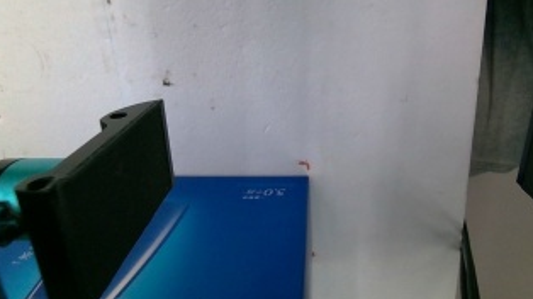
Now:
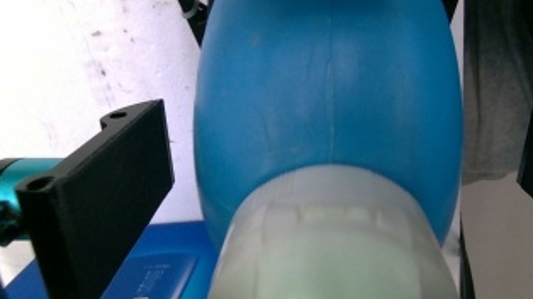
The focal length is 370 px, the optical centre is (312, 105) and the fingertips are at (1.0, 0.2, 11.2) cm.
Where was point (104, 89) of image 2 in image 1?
[107, 19]
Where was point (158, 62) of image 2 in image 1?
out of view
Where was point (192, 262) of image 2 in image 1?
[182, 210]
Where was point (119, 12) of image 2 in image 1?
out of view
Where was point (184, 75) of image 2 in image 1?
[193, 12]
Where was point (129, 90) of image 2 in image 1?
[134, 23]
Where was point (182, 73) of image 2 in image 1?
[192, 10]
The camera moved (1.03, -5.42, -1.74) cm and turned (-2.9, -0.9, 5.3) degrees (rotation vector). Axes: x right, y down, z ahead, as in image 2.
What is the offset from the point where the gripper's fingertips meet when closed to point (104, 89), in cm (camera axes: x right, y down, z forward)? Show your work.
Match in image 1: (107, 19)
Lens distortion: small
Without the rotation = (107, 19) rotated by (2.9, 0.9, -5.3) degrees = (104, 19)
Disparity in y = 19 - 89 = -70 px
Pixels from centre = 19 - 105 = -86 px
Depth = (focal length * move down - pixels from centre * move ahead) / disparity = (370 * (-5.42) - (-86) * (-1.74)) / (-70) = (-2005.4 - 149.64) / (-70) = -2155.04 / (-70) = 30.8 cm
Right of the camera = (x - centre x) * depth / focal length = (104 - 312) * 30.8 / 370 = -17.3 cm
Down from the camera = (y - centre y) * depth / focal length = (89 - 105) * 30.8 / 370 = -1.3 cm
From the fingertips = (right, down, depth) - fingertips = (-17.3, -1.3, 30.8) - (1.0, 0.2, 11.2) = (-18.3, -1.5, 19.6) cm
Would the fingertips close on that exact spot? no
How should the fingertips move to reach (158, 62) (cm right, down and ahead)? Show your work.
Match in image 1: out of view, so can't triangulate
Depth: about 30.0 cm
Right of the camera: about -12.6 cm
Down from the camera: about -3.6 cm
From the fingertips = (right, down, depth) - fingertips = (-12.6, -3.6, 30.0) - (1.0, 0.2, 11.2) = (-13.6, -3.8, 18.8) cm
Would the fingertips close on that exact spot? no
